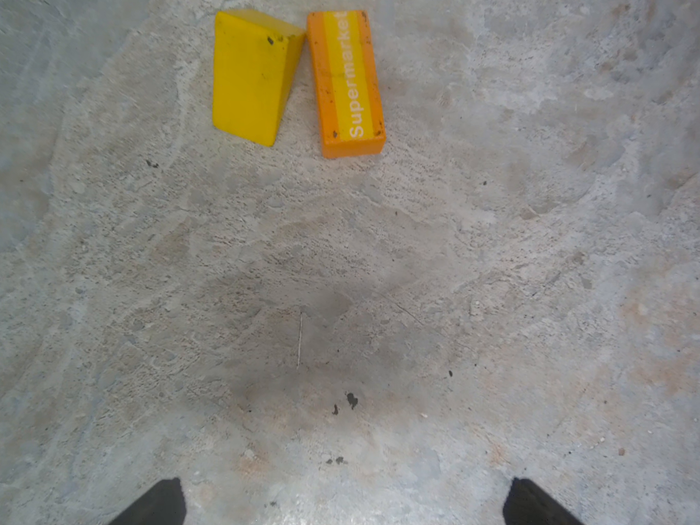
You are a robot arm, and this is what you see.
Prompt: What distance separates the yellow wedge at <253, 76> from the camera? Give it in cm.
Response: 15.3 cm

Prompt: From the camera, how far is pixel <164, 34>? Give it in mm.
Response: 171 mm

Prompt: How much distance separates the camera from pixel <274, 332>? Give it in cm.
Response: 15.6 cm

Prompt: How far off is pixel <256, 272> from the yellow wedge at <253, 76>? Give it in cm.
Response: 7.7 cm

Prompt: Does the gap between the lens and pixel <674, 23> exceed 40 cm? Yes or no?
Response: no

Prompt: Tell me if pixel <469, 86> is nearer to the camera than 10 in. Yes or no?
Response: yes

